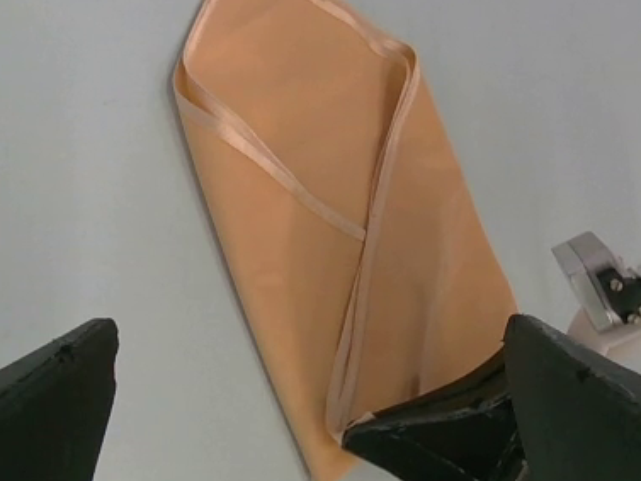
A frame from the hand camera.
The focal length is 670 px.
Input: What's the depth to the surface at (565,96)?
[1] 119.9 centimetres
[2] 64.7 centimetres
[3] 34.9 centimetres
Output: [2] 64.7 centimetres
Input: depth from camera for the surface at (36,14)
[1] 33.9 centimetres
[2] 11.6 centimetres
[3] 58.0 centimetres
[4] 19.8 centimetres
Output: [1] 33.9 centimetres
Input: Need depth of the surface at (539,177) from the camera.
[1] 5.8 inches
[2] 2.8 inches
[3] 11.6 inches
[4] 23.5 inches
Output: [4] 23.5 inches
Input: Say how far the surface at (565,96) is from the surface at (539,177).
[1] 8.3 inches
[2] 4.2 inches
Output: [2] 4.2 inches
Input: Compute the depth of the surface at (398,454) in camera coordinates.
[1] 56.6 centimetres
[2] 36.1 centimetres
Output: [2] 36.1 centimetres
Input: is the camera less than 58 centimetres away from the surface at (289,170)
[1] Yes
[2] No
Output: [1] Yes
